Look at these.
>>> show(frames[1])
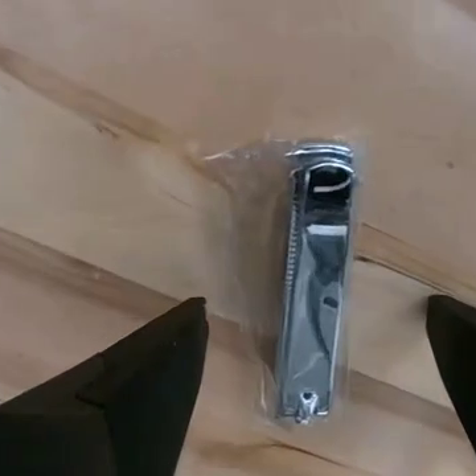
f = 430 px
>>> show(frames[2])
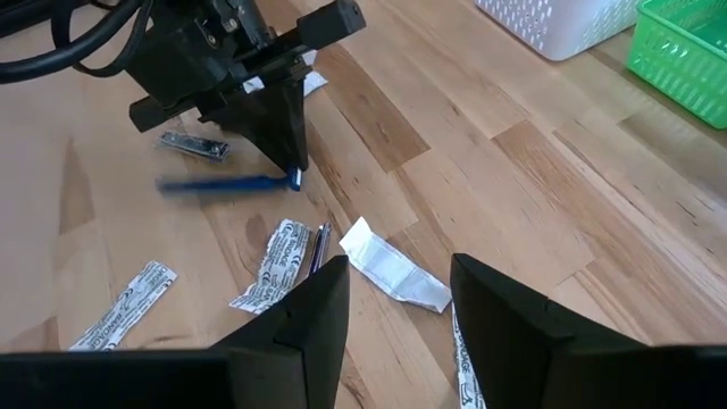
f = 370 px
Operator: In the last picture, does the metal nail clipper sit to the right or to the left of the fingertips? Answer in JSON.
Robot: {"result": "left"}
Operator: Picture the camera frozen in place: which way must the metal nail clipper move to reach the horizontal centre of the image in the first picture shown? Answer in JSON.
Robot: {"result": "left"}
